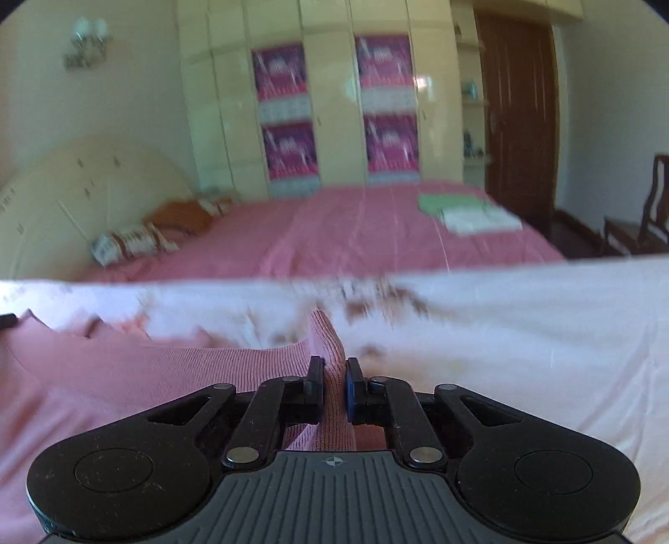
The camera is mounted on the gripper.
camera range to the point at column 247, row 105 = 195.4 centimetres
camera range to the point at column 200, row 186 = 228.3 centimetres
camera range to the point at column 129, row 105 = 133.0 centimetres
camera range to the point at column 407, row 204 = 134.4 centimetres
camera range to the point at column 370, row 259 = 90.5 centimetres
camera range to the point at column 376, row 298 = 27.6 centimetres
